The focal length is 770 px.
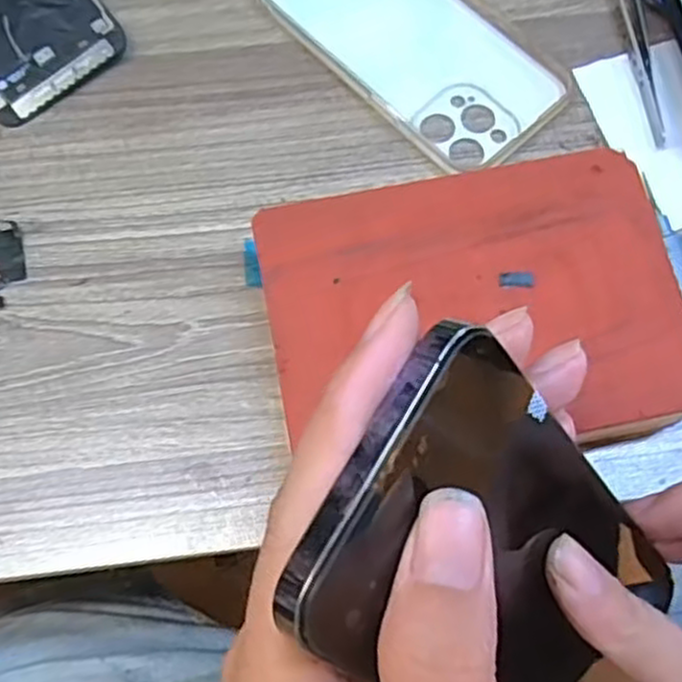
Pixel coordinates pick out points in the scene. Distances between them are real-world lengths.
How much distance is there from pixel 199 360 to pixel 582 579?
19.3cm

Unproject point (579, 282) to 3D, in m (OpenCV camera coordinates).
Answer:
(0.095, -0.023, 0.301)

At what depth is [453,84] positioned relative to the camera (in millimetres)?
371

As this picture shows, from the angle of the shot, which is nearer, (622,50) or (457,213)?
(457,213)

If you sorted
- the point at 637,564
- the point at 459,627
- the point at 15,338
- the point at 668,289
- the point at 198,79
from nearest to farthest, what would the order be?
the point at 459,627
the point at 637,564
the point at 668,289
the point at 15,338
the point at 198,79

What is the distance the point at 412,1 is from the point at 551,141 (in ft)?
0.334

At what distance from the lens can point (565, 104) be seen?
0.365 metres

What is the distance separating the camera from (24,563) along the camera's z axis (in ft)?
1.030

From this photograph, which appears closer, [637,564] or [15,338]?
[637,564]

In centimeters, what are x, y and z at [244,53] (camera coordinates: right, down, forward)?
(-4.9, -14.5, 38.4)

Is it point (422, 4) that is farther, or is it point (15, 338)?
point (422, 4)

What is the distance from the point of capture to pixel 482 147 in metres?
0.361

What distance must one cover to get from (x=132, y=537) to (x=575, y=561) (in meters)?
0.186

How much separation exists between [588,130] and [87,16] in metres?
0.252

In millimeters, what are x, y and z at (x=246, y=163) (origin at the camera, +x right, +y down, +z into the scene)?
(-45, -84, 363)

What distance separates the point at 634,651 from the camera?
0.196 metres

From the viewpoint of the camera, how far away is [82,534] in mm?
316

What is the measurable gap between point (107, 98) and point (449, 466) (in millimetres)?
242

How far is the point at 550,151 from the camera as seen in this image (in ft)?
1.188

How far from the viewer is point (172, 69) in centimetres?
38.1

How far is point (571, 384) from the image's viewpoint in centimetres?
20.3

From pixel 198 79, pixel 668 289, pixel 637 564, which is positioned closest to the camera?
pixel 637 564
